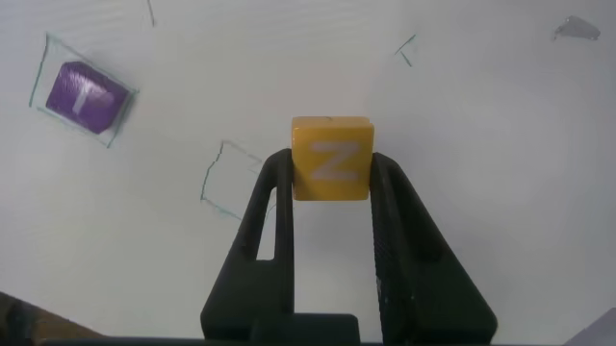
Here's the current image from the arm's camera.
less depth (point x=163, y=220 vs point x=147, y=103)	Point x=147, y=103
viewer distance to point x=305, y=26	178 mm
point x=266, y=28 observed depth	177 mm
range to point x=241, y=138	203 mm
estimated 3D distance, point x=144, y=98 to point x=266, y=28	84 mm
sensor-to-point x=144, y=98 distance	188 mm
range to point x=297, y=230	235 mm
spatial distance point x=147, y=103 to point x=163, y=220	84 mm
